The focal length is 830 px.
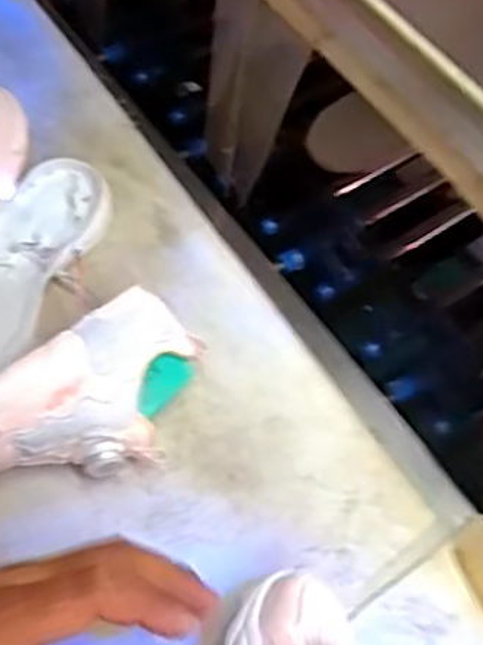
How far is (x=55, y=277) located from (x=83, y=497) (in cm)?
15.7

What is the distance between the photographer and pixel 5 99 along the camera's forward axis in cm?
63.1

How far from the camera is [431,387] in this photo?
0.663 meters

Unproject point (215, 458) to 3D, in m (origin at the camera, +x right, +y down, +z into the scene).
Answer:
(-0.018, 0.088, 0.555)

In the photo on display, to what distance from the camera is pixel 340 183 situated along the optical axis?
0.757 metres

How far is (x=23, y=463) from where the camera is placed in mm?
517

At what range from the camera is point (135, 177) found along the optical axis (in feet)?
2.160

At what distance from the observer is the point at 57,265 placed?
58.2 centimetres

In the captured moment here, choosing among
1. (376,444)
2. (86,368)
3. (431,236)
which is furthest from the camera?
(431,236)

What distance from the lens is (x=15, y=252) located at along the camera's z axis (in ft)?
1.912

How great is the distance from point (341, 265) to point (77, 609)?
426 mm

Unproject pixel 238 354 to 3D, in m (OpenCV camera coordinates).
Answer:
(-0.003, 0.022, 0.599)

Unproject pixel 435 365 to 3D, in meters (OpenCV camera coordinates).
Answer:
(0.154, 0.033, 0.680)

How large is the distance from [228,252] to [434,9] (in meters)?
0.272

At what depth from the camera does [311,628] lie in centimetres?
44.0

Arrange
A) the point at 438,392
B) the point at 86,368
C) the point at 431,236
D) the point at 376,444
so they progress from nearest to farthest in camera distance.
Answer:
the point at 86,368 < the point at 376,444 < the point at 438,392 < the point at 431,236

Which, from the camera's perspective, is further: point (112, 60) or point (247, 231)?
point (112, 60)

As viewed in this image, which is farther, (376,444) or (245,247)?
(245,247)

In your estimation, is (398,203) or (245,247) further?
(398,203)

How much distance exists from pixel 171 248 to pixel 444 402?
241 millimetres

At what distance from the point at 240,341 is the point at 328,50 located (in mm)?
221

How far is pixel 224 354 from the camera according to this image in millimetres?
596

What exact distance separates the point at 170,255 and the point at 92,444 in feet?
0.608
